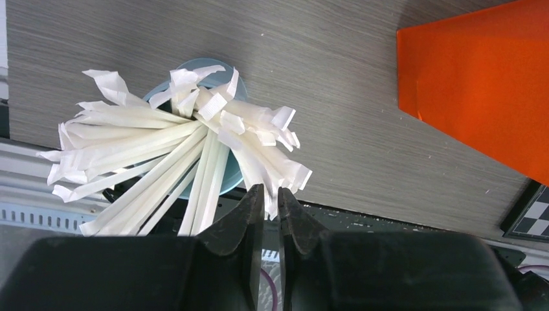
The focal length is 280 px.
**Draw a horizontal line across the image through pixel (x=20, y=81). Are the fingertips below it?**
Yes.

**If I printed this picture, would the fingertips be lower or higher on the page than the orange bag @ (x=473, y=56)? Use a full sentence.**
The fingertips are lower in the picture.

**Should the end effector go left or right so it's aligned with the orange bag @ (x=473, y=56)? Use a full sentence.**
Aligning the TCP with the orange bag @ (x=473, y=56) requires a shift to the right.

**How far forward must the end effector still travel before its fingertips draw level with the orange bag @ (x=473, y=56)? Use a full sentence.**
Depth-wise, along the approach, the orange bag @ (x=473, y=56) lies in front of the fingers by 0.15 meters.

